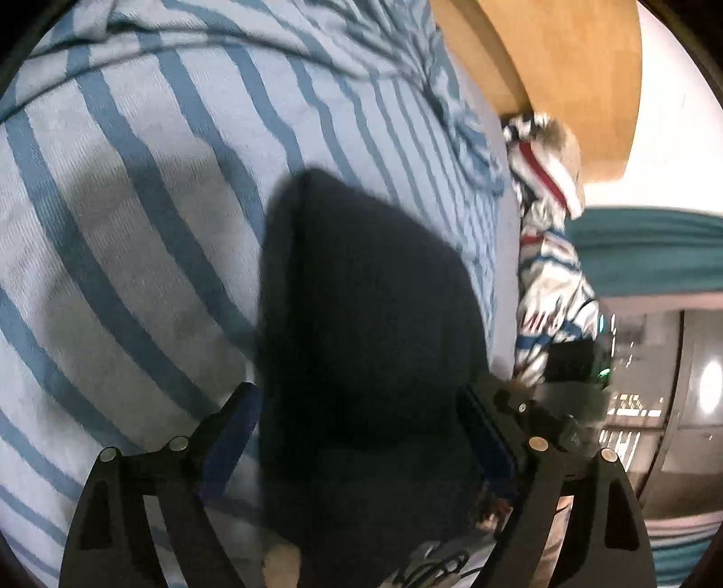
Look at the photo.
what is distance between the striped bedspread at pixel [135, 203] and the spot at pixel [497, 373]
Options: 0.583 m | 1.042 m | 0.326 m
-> 0.583 m
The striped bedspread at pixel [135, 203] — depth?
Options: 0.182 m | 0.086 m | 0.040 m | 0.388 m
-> 0.086 m
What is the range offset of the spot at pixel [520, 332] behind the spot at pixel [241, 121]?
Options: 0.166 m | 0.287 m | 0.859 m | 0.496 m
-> 0.496 m
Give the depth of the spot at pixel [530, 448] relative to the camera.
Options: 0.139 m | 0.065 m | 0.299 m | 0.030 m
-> 0.065 m
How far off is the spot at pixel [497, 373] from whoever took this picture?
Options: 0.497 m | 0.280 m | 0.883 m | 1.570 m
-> 0.497 m
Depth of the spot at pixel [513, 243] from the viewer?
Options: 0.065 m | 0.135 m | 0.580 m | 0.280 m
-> 0.580 m
